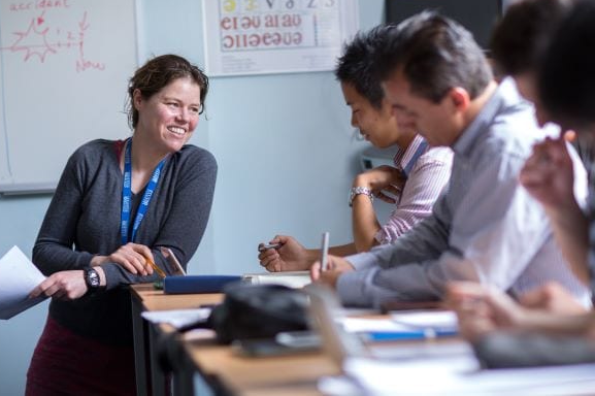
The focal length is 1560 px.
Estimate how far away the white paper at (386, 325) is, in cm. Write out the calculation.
Edges: (343, 327), (419, 327)
Real span ≈ 12.5 cm
Span in the image = 419 - 343 = 76 px
Distance = focal length · real span / span in the image = 1560 · 12.5 / 76 = 256.6 cm
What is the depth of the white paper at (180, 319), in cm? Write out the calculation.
Edges: (141, 316), (211, 311)
Real span ≈ 13.5 cm
Span in the image = √((211 - 141)² + (316 - 311)²) = 70 px
Distance = focal length · real span / span in the image = 1560 · 13.5 / 70 = 300.9 cm
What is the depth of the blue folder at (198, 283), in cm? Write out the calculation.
Edges: (162, 281), (243, 279)
Real span ≈ 17.3 cm
Span in the image = √((243 - 162)² + (281 - 279)²) = 81 px
Distance = focal length · real span / span in the image = 1560 · 17.3 / 81 = 333.2 cm
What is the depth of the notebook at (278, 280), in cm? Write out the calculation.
Edges: (245, 281), (311, 280)
Real span ≈ 14.4 cm
Span in the image = √((311 - 245)² + (281 - 280)²) = 66 px
Distance = focal length · real span / span in the image = 1560 · 14.4 / 66 = 340.4 cm
